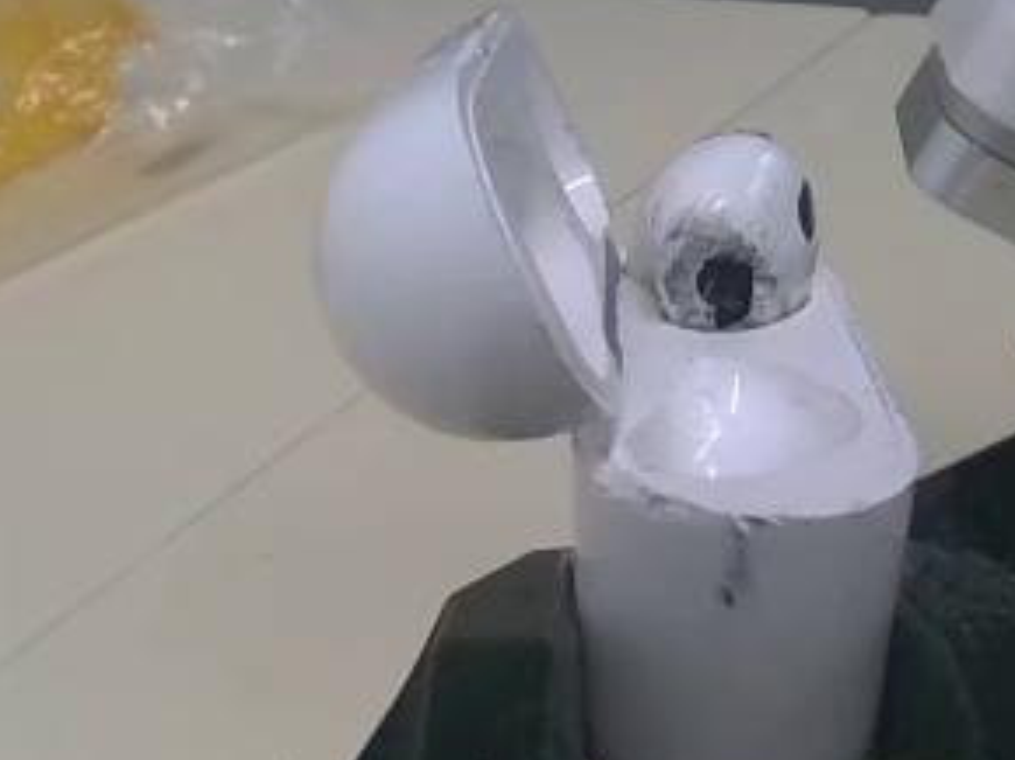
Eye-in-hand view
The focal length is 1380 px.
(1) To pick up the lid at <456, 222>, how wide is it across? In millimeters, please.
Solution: 18 mm
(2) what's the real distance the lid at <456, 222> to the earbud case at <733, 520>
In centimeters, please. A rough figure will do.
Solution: 2 cm
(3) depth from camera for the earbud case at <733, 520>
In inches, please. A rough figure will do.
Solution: 3 in
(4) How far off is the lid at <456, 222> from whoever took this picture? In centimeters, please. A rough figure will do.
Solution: 7 cm
